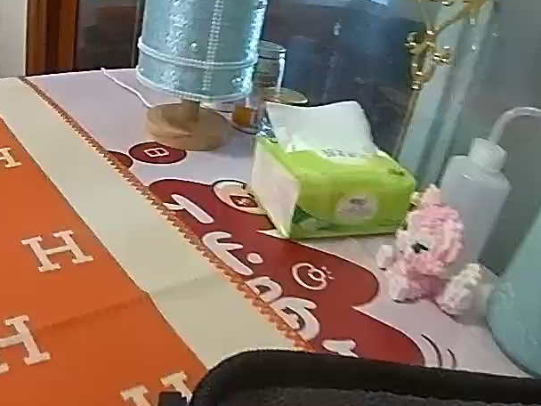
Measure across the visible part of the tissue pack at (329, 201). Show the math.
True span ≈ 8.1 cm
Opposite edges: (325, 236), (336, 149)
Apparent span = √((336 - 325)² + (236 - 149)²) = 88 px
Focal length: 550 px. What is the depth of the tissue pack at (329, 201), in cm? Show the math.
Distance = focal length × true span / apparent span = 550 × 8.1 / 88 = 50.6 cm
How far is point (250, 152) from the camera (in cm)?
63.3
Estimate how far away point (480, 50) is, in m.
0.480
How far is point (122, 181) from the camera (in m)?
0.530
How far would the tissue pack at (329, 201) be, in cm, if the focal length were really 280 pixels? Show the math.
Distance = focal length × true span / apparent span = 280 × 8.1 / 88 = 25.8 cm
